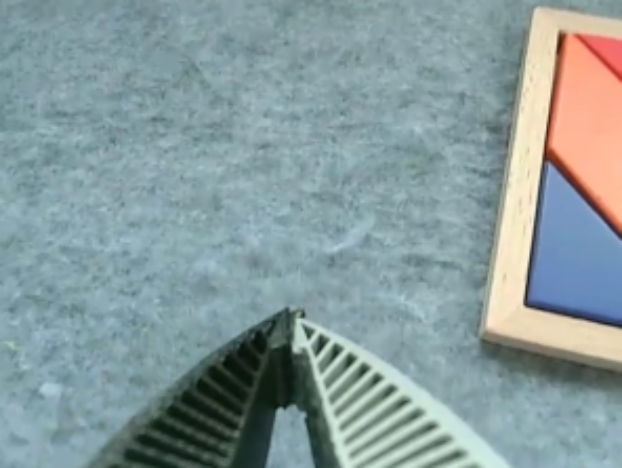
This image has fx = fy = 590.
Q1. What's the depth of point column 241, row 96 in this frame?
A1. About 8.0 inches.

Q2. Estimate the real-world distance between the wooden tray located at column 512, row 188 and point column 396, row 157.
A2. About 1.5 inches.

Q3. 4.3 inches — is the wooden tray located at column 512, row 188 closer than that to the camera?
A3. No.

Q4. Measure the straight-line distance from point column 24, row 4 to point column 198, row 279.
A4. About 5.3 inches.

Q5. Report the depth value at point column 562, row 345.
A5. About 6.0 inches.

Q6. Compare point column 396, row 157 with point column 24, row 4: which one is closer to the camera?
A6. Point column 396, row 157.

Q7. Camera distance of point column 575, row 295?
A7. About 6.2 inches.

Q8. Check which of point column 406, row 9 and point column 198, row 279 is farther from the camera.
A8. Point column 406, row 9.

